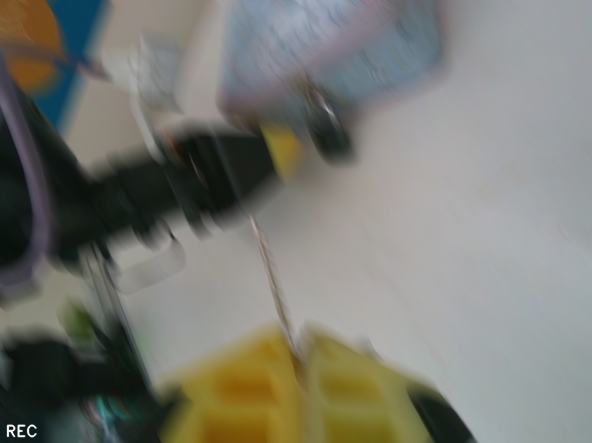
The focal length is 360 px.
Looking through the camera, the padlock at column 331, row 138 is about 28.3 cm away.
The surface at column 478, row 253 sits 20.9 cm from the camera.
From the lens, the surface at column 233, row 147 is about 24.3 cm away.
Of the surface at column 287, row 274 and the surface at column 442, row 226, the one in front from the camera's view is the surface at column 442, row 226.
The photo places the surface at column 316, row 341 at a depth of 8.4 cm.
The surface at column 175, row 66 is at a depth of 24.5 cm.
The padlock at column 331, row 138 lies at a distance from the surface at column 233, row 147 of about 8.2 cm.
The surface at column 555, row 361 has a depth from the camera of 17.3 cm.
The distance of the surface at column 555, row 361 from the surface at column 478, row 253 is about 6.3 cm.
